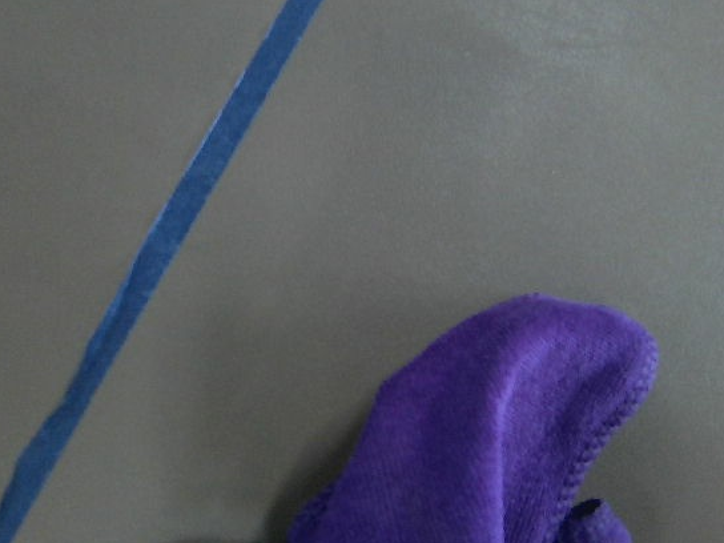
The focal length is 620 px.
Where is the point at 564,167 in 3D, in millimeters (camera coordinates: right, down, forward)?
(65, -33, 195)

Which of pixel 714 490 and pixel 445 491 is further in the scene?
pixel 714 490

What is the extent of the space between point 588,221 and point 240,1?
0.426ft

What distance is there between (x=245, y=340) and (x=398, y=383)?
0.050 m

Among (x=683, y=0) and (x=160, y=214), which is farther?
(x=683, y=0)

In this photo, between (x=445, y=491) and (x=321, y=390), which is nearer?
(x=445, y=491)

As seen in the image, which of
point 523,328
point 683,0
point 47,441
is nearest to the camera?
point 523,328

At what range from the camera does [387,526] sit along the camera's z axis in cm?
13.6

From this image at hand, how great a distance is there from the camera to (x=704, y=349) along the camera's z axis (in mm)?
192

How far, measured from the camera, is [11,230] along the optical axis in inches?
7.14

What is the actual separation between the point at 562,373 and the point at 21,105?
17.2 cm

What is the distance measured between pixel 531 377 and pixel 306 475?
73 millimetres

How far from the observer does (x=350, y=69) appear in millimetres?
194

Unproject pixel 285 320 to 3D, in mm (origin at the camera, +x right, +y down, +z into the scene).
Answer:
(-23, 15, 184)

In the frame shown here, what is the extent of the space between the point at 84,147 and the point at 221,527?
0.119 metres

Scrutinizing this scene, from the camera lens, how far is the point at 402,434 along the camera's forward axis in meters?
0.148

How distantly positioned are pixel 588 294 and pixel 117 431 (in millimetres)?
147

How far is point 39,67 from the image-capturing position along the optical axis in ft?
0.614

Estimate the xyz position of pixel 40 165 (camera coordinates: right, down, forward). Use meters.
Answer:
(-0.095, -0.031, 0.184)

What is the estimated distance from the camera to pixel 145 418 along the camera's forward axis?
0.585 feet

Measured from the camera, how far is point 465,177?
193 mm

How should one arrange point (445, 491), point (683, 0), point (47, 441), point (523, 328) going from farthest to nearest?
point (683, 0), point (47, 441), point (523, 328), point (445, 491)

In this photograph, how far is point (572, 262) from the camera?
0.192 m
